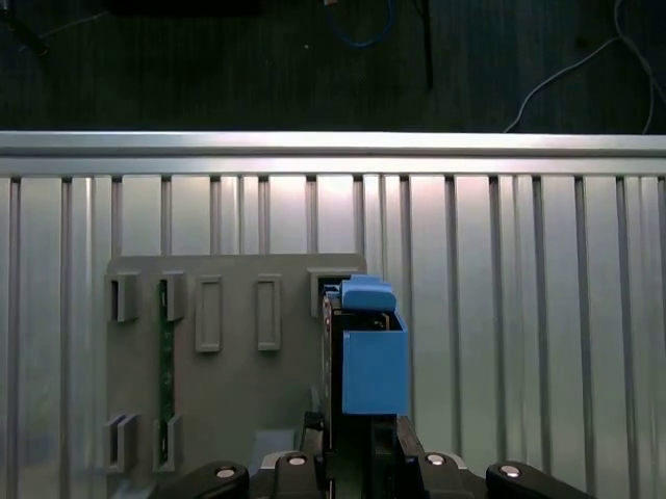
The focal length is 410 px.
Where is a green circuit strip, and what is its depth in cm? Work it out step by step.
Location: (164, 324)
Edge pixels: (166, 282), (167, 459)
Span in the image = sqrt((167 - 166)^2 + (459 - 282)^2) = 177 px
Actual span ≈ 13.2 cm
Depth = focal length * actual span / span in the image = 410 * 13.2 / 177 = 30.6 cm
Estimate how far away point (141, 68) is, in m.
1.160
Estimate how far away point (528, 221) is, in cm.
35.9
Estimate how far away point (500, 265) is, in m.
0.358
